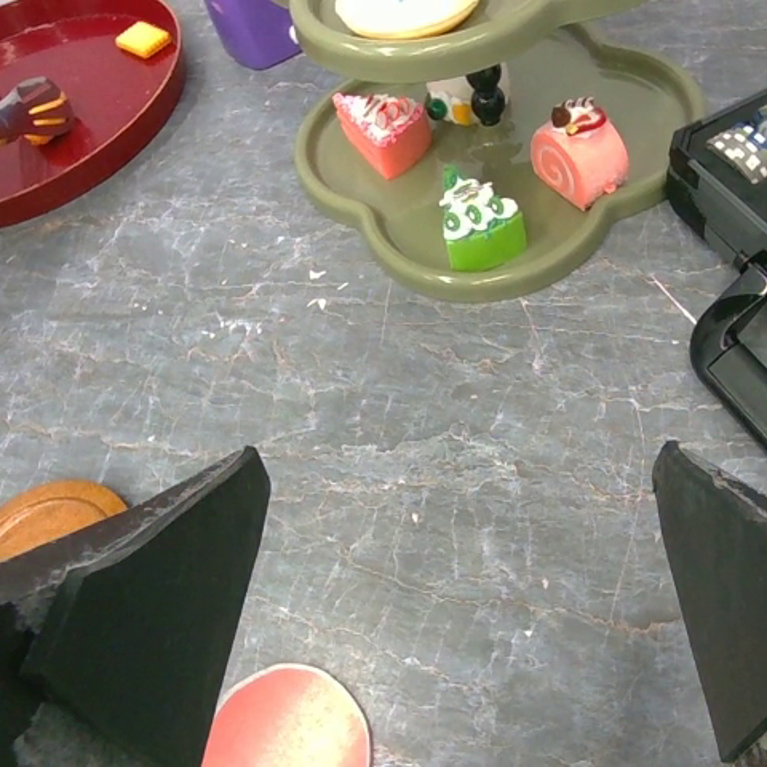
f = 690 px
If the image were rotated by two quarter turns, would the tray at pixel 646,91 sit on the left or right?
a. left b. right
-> a
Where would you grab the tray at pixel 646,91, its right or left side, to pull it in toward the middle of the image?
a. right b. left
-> b
